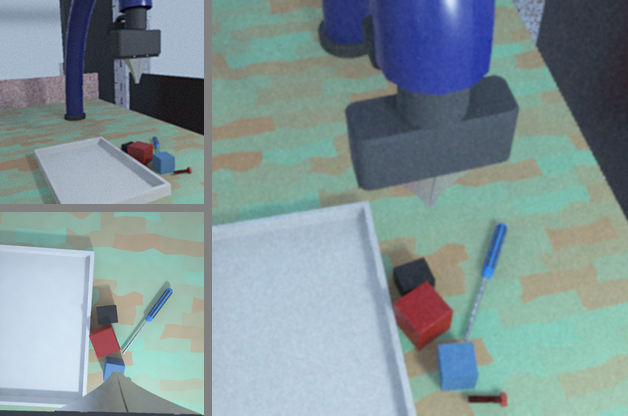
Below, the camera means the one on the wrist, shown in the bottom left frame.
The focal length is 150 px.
the spot at pixel 4,376 z-depth (m): 0.312
the cube near 104,340 depth estimate (m): 0.265
the spot at pixel 125,346 range from camera (m): 0.311
the spot at pixel 95,385 depth estimate (m): 0.319
the spot at pixel 41,324 camera depth (m): 0.302
